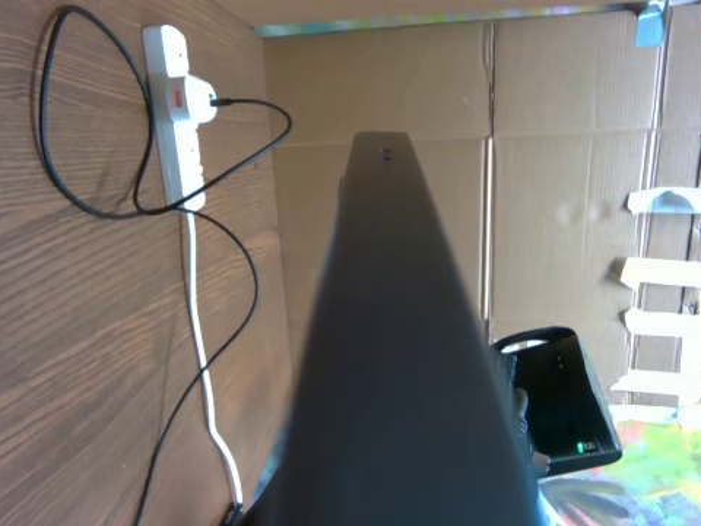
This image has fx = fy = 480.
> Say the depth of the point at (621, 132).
35.8 in
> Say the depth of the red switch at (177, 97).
20.5 in
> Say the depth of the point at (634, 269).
38.3 in
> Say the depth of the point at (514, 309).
40.4 in
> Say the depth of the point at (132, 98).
19.6 in
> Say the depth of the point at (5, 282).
13.2 in
